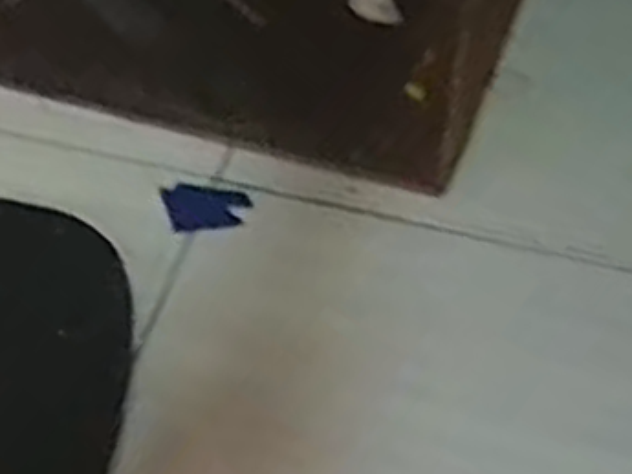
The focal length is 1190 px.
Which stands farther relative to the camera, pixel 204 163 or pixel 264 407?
pixel 204 163

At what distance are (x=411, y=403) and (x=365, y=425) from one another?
3.8cm

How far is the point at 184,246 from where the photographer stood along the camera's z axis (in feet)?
2.89

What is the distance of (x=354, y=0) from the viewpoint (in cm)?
82.3

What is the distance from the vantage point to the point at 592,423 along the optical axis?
82.1 cm

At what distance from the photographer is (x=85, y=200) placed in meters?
0.88

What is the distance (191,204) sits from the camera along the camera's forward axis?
89.9cm

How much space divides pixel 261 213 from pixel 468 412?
21.3 cm

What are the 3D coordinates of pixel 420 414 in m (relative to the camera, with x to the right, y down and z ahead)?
(0.072, 0.123, 0.839)

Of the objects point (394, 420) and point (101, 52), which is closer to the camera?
point (394, 420)

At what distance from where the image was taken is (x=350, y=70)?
870mm

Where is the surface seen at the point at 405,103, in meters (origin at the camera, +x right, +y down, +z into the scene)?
(0.065, -0.097, 0.873)

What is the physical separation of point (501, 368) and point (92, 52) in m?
0.41

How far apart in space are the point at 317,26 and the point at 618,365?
30.9cm

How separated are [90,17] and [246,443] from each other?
36.8cm

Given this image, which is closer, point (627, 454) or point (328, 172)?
point (627, 454)

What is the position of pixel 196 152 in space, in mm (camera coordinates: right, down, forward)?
(-92, -66, 921)

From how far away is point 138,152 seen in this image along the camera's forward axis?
92.1 cm

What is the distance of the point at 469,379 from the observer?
2.785ft

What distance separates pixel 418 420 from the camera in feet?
2.75

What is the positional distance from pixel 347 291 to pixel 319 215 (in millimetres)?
67
